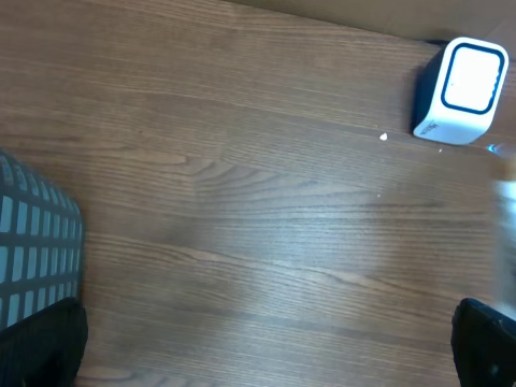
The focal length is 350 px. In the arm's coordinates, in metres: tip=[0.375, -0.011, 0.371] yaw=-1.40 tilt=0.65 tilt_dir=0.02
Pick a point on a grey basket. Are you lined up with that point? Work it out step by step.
Grey basket: pixel (0, 221)
Going straight down, the gripper lands at: (230, 273)
Gap right in the picture ≈ -0.166 m
Gap up in the picture ≈ 0.041 m
Picture right, in the arm's axes = (cos(yaw), sin(yaw)) = (cos(-1.40), sin(-1.40)) = (0.170, -0.985)
Picture up, in the arm's axes = (-sin(yaw), cos(yaw)) = (0.985, 0.170)
Move = gap right × picture right + gap up × picture up = -0.166 × (0.170, -0.985) + 0.041 × (0.985, 0.170) = (0.012, 0.170) m
New position = tip + move = (0.375, -0.011) + (0.012, 0.170) = (0.387, 0.159) m
Length of the move = √(0.012² + 0.170²) = 0.170 m
Lined up (within 0.02 m)? 0.170 ≥ 0.02, so no
